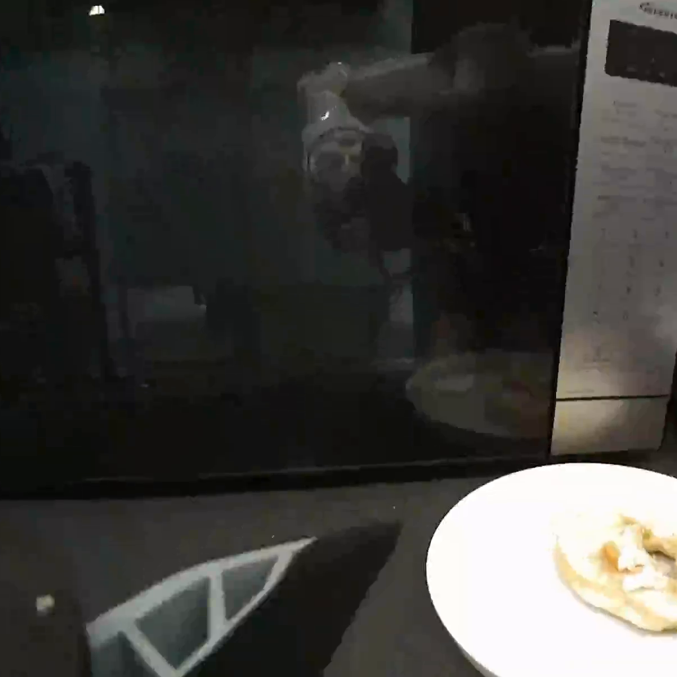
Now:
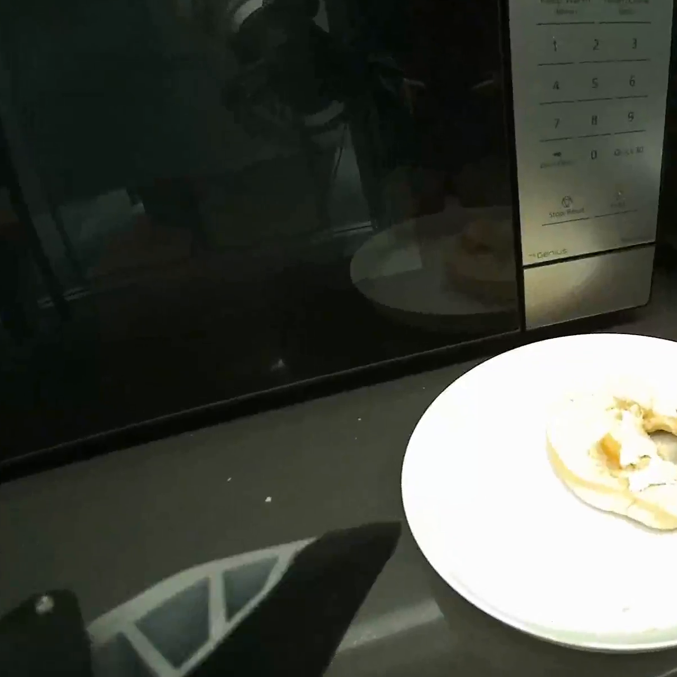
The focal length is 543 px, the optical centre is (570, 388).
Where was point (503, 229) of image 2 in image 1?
[540, 373]
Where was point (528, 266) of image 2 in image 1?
[560, 399]
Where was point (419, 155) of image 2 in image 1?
[488, 299]
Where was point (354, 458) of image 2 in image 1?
hidden
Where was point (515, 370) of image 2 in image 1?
[536, 485]
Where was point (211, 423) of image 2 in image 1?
[264, 488]
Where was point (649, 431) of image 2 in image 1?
[646, 548]
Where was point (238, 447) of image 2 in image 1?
[284, 511]
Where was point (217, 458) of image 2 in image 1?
[265, 517]
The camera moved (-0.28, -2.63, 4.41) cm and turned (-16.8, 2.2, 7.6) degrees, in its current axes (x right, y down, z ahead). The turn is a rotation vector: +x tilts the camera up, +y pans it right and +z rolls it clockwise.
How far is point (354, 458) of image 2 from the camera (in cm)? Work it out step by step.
In image 1: hidden, so can't triangulate
Depth by eye ≈ 26.4 cm
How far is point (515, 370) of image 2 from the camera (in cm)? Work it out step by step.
In image 1: (536, 485)
Lens distortion: small
Corrected for the turn = (536, 485) rotated by (16.8, -2.2, -7.6) degrees = (518, 330)
Shift in y = 330 - 370 = -40 px
Pixels from centre = 330 - 388 = -58 px
Depth = (focal length × move down - pixels from centre × move ahead) / shift = (543 × (-2.63) - (-58) × 4.41) / (-40) = (-1428.09 - (-255.78)) / (-40) = -1172.31 / (-40) = 29.3 cm
